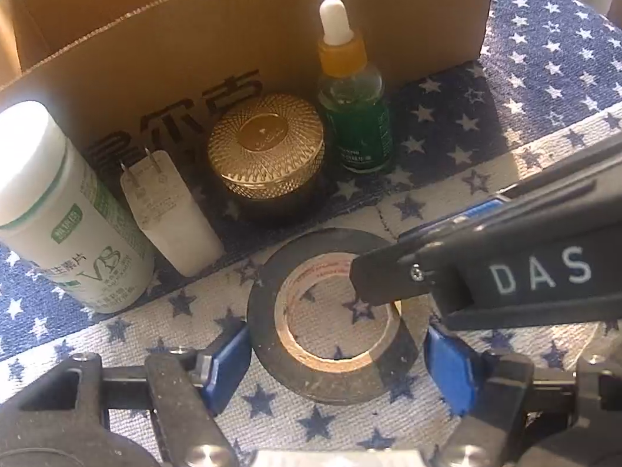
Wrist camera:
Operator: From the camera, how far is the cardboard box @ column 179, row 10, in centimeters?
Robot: About 16.9 cm from the camera.
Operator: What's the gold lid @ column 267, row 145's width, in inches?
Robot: Somewhere near 2.3 in.
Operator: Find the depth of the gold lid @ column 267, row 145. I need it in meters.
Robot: About 0.212 m from the camera.
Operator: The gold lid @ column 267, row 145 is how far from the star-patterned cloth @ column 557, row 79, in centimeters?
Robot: Around 22.0 cm.
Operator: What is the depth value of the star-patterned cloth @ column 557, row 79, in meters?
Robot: I'd say 0.282 m.
